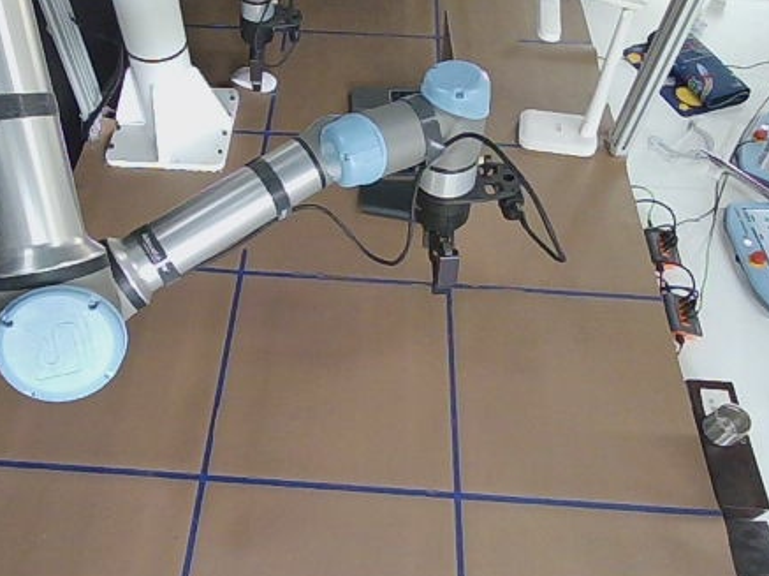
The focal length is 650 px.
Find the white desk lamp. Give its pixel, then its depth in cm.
(535, 129), 145.8 cm
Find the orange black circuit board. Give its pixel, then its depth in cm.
(662, 242), 138.0 cm
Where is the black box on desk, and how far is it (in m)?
(725, 425), 1.082 m
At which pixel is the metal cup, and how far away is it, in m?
(727, 423), 1.087 m
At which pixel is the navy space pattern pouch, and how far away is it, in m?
(695, 80), 1.723 m
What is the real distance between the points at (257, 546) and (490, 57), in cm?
130.6
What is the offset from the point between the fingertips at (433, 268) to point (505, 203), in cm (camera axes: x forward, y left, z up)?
-13.7, -6.9, 7.7
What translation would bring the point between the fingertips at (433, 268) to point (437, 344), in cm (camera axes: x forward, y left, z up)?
19.7, -3.9, -12.7
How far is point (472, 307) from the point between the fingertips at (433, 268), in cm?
27.3
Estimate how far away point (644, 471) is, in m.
1.031
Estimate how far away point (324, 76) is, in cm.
160.7
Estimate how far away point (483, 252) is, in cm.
128.6
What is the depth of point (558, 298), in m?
1.221
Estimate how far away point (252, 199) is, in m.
0.793
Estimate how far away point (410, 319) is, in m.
1.193
